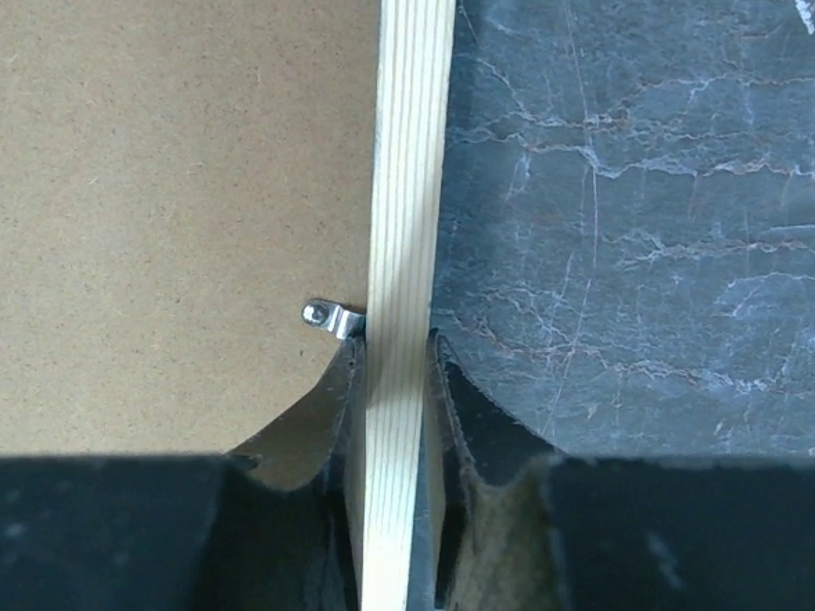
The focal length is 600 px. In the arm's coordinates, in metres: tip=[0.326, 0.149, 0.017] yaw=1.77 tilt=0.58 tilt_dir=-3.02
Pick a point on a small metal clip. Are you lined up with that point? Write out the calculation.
Small metal clip: at (327, 316)
Spot straight below the gripper: (397, 343)
Offset right in the image ≈ -0.017 m
Offset up in the image ≈ 0.007 m
Image right, in the arm's axes = (cos(yaw), sin(yaw)) = (cos(1.77), sin(1.77)) = (-0.198, 0.980)
Image up, in the arm's axes = (-sin(yaw), cos(yaw)) = (-0.980, -0.198)
Move = offset right * image right + offset up * image up = -0.017 * (-0.198, 0.980) + 0.007 * (-0.980, -0.198) = (-0.003, -0.018) m
Goal = tip + move = (0.326, 0.149) + (-0.003, -0.018) = (0.323, 0.131) m
Length of the move = sqrt((-0.003)^2 + (-0.018)^2) = 0.018 m
Lined up (within 0.02 m)? 0.018 < 0.02, so yes
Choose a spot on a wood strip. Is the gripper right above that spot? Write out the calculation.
Wood strip: at (388, 499)
Spot straight below the gripper: (397, 343)
Offset right in the image ≈ -0.002 m
Offset up in the image ≈ -0.047 m
Image right, in the arm's axes = (cos(yaw), sin(yaw)) = (cos(1.77), sin(1.77)) = (-0.198, 0.980)
Image up, in the arm's axes = (-sin(yaw), cos(yaw)) = (-0.980, -0.198)
Move = offset right * image right + offset up * image up = -0.002 * (-0.198, 0.980) + (-0.047) * (-0.980, -0.198) = (0.046, 0.007) m
Goal = tip + move = (0.326, 0.149) + (0.046, 0.007) = (0.372, 0.156) m
Length of the move = sqrt(0.046^2 + 0.007^2) = 0.047 m
Lined up (within 0.02 m)? 0.047 >= 0.02, so no
